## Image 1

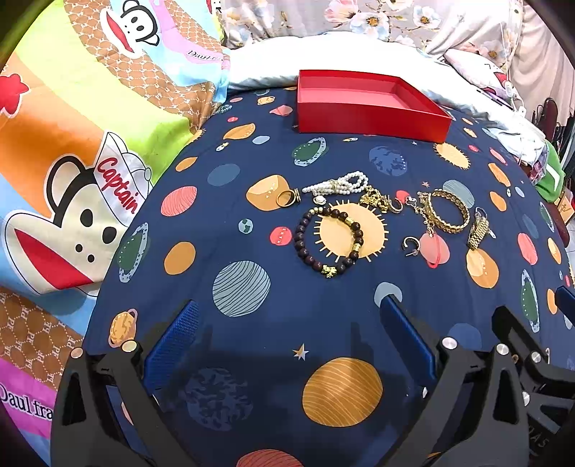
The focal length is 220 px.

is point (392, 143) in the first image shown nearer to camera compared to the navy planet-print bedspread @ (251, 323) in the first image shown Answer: no
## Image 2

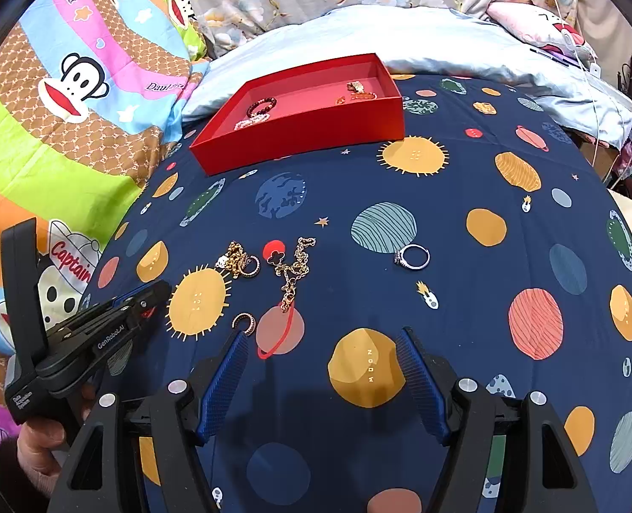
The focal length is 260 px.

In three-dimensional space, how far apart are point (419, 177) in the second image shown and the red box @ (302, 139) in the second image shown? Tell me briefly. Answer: About 12.4 centimetres.
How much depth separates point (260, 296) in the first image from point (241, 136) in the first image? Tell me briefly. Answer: 14.3 centimetres behind.
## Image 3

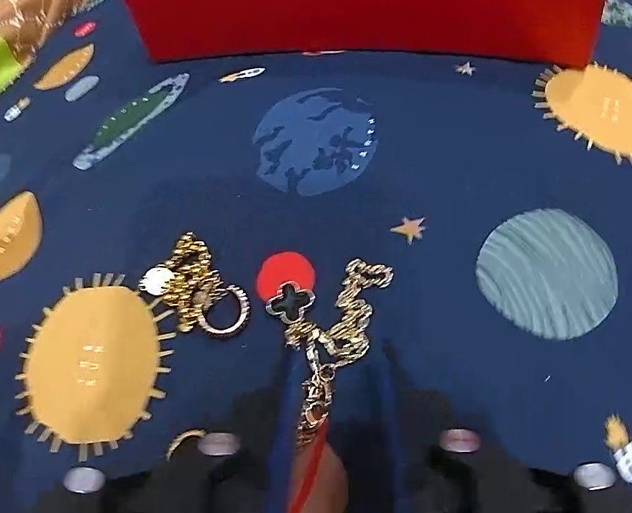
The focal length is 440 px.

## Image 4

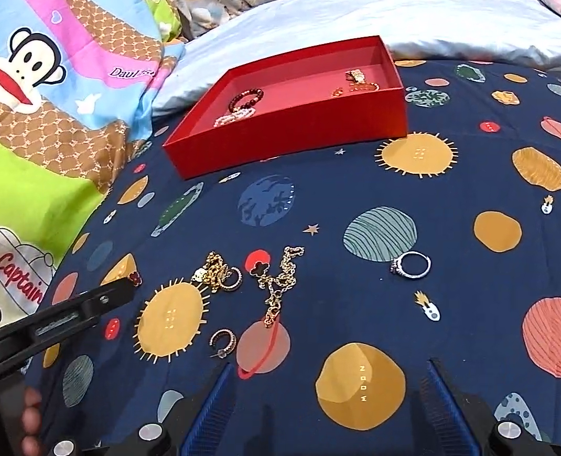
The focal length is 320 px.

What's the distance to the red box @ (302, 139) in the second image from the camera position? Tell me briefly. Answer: That's 25.5 centimetres.
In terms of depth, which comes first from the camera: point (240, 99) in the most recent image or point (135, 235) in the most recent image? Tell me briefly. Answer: Point (135, 235) in the most recent image is closer.
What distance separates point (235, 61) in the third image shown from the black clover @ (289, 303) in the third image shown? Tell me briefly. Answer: Straight line: 14.1 centimetres.
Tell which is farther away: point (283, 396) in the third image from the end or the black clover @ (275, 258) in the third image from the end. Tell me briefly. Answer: I think the black clover @ (275, 258) in the third image from the end.
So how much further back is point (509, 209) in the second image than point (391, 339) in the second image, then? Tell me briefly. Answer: 2.4 centimetres, approximately.
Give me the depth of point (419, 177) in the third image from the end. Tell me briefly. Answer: Roughly 21.0 centimetres.
